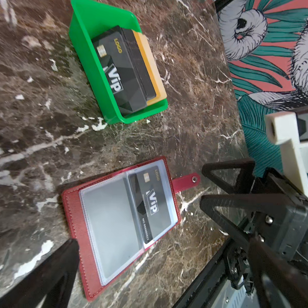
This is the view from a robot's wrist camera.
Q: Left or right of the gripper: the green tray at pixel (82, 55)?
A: To line up with the green tray at pixel (82, 55), the gripper must shift left.
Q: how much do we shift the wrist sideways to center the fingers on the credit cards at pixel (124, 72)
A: Laterally, the credit cards at pixel (124, 72) lies away from the gripper tips by 0.04 m to the left.
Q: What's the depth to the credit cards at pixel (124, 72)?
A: Along the camera's viewing axis, the credit cards at pixel (124, 72) is 0.21 m out.
